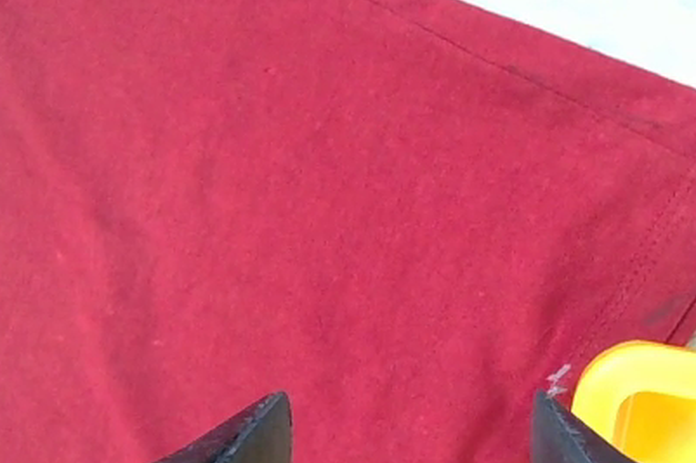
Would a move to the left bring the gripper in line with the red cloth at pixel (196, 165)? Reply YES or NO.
YES
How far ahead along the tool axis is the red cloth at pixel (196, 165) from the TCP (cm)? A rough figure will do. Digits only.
14
